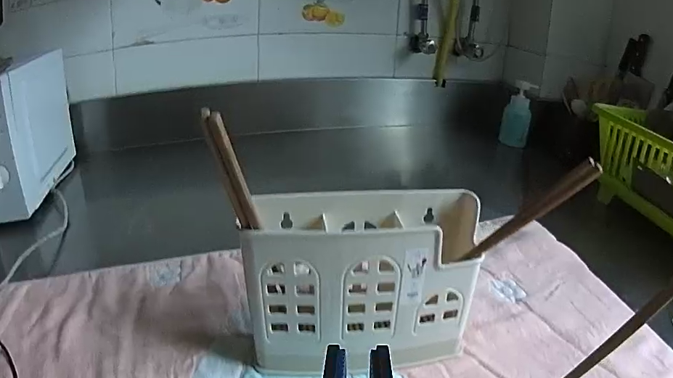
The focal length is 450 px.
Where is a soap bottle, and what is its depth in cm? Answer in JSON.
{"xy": [515, 122], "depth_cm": 100.5}
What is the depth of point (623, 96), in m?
0.988
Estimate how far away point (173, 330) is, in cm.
41.5
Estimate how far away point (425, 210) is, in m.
0.389
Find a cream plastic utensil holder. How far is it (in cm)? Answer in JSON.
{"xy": [349, 269], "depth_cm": 33.1}
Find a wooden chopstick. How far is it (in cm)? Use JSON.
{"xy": [587, 170], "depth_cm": 28.7}
